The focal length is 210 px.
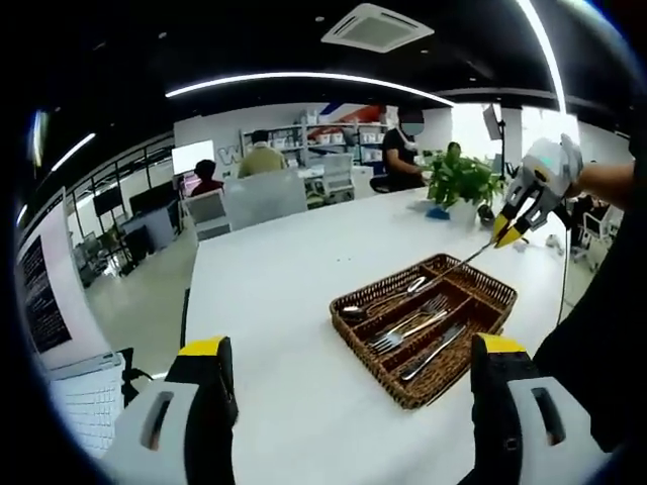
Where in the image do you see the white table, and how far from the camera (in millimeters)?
(273, 303), 487 millimeters

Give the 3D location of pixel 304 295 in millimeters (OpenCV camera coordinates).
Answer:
(-93, 114, 511)

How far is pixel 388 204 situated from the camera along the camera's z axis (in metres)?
1.181

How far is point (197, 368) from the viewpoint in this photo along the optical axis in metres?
0.067

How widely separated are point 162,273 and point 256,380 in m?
3.083

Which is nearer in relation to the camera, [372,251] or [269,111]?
[372,251]

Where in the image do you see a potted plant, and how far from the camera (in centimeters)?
[463,182], 71.2 centimeters

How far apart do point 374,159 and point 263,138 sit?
3349 millimetres

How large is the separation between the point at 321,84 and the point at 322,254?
499.8 cm

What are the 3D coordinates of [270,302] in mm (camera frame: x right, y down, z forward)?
(-177, 131, 490)

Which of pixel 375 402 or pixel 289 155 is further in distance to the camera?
pixel 289 155

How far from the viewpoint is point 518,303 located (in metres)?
0.385

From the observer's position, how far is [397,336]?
35.8cm

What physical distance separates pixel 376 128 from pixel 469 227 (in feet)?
16.868

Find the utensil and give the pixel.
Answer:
(468,259)

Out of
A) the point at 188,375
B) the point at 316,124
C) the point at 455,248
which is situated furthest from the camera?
the point at 316,124

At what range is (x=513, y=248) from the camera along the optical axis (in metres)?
0.623

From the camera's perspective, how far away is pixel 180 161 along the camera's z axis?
6.640ft

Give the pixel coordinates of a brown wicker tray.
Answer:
(376, 354)

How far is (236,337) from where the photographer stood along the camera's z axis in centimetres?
38.0

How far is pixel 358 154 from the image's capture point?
3.936 meters
